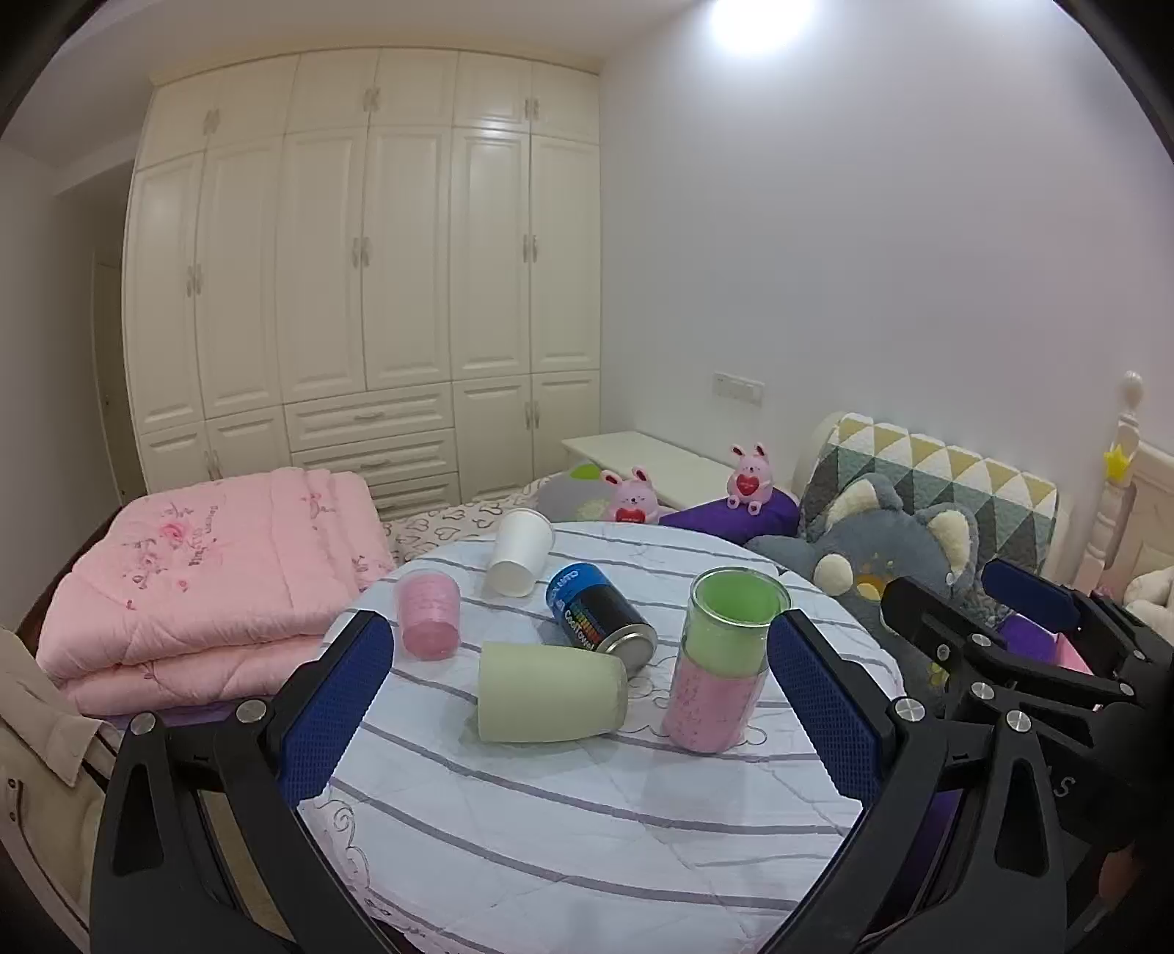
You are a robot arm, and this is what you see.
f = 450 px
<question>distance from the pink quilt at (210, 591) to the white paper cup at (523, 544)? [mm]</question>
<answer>717mm.</answer>
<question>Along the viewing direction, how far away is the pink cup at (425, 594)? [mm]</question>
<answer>387mm.</answer>
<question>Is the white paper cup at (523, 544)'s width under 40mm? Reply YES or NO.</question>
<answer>NO.</answer>
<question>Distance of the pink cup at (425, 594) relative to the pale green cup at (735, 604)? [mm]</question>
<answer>265mm.</answer>
